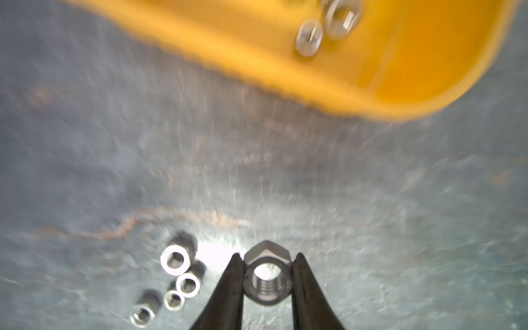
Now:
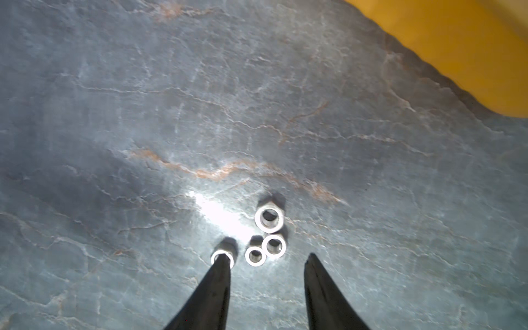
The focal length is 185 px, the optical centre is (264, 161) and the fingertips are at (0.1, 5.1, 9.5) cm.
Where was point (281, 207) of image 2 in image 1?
[187, 244]
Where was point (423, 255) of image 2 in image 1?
[331, 251]
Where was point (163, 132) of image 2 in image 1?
[58, 206]
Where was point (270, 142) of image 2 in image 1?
[162, 187]
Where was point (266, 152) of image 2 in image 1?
[161, 196]
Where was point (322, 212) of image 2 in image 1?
[229, 237]
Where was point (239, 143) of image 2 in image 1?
[134, 196]
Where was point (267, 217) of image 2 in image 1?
[178, 257]
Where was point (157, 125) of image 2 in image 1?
[51, 201]
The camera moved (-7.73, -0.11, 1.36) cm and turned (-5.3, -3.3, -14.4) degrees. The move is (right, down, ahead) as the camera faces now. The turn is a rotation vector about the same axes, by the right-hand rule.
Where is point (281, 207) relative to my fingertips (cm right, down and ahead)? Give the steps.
Same point in image 1: (187, 244)
Lens distortion: small
Corrected for the turn = (187, 244) rotated by (5.3, 3.3, 14.4) degrees = (186, 204)
Parallax in x = 186 - 281 = -95 px
Pixels from centre = 186 - 264 = -78 px
Depth = (focal length * move right - pixels from centre * move ahead) / parallax = (185 * (-7.73) - (-78) * 1.36) / (-95) = (-1430.05 - (-106.08)) / (-95) = -1323.97 / (-95) = 13.9 cm
Right of the camera ≈ 1.2 cm
Down from the camera ≈ 3.2 cm
Offset = (right, down, depth) - fingertips = (1.2, 3.2, 13.9) - (0.1, 5.1, 9.5) = (1.1, -1.9, 4.4) cm
Between the fingers? no
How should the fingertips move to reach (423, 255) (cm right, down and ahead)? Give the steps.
Same point in image 1: (331, 251)
Lens distortion: small
Corrected for the turn = (331, 251) rotated by (5.3, 3.3, 14.4) degrees = (318, 247)
Parallax in x = 318 - 423 = -105 px
Pixels from centre = 318 - 264 = 54 px
Depth = (focal length * move right - pixels from centre * move ahead) / parallax = (185 * (-7.73) - 54 * 1.36) / (-105) = (-1430.05 - 73.44) / (-105) = -1503.49 / (-105) = 14.3 cm
Right of the camera ≈ 12.3 cm
Down from the camera ≈ 6.8 cm
Offset = (right, down, depth) - fingertips = (12.3, 6.8, 14.3) - (0.1, 5.1, 9.5) = (12.2, 1.7, 4.8) cm
Between the fingers? no
